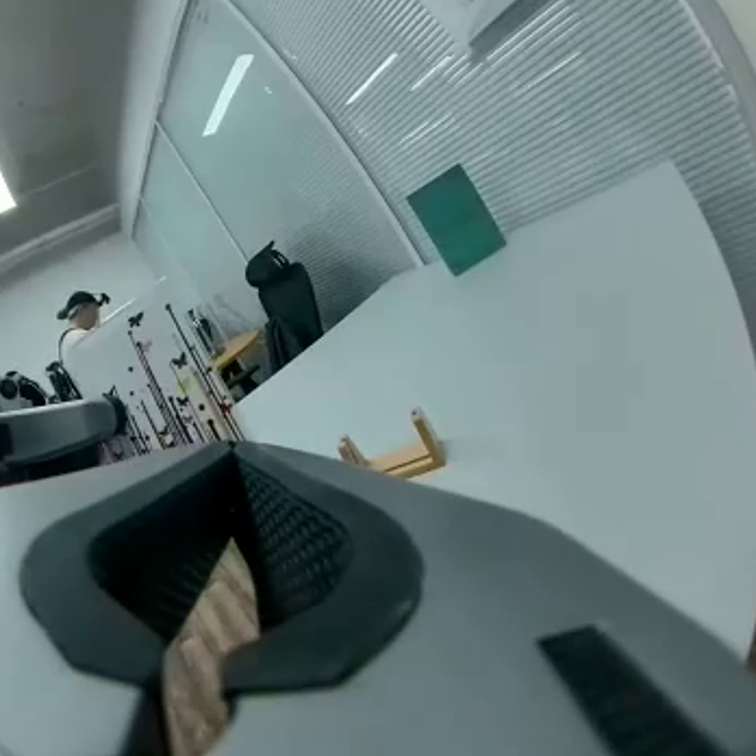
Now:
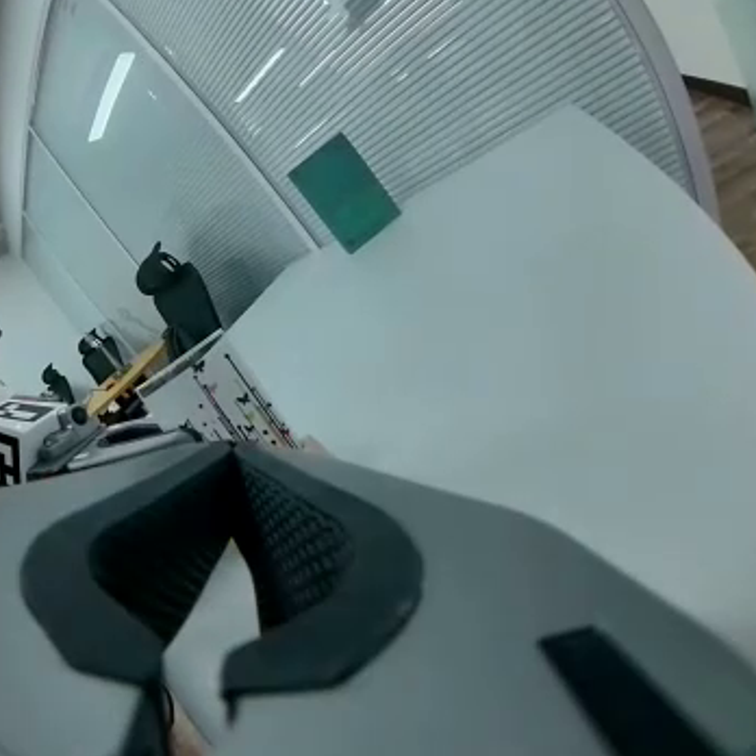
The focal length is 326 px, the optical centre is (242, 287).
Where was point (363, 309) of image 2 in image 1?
[461, 327]
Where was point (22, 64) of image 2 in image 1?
[153, 63]
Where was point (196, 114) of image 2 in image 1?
[320, 127]
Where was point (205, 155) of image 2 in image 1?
[325, 165]
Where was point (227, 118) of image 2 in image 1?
[349, 134]
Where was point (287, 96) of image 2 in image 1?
[409, 120]
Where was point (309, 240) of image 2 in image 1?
[416, 255]
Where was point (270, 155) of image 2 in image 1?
[387, 172]
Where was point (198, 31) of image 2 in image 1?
[328, 51]
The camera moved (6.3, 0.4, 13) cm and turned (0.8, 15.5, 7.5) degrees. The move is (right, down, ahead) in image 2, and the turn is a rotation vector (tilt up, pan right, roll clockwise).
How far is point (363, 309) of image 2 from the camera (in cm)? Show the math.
In image 1: (461, 327)
Lens distortion: too large to triangulate
Depth ≈ 50.8 cm
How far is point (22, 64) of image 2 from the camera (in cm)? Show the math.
In image 1: (153, 63)
Lens distortion: too large to triangulate
Depth ≈ 151.9 cm
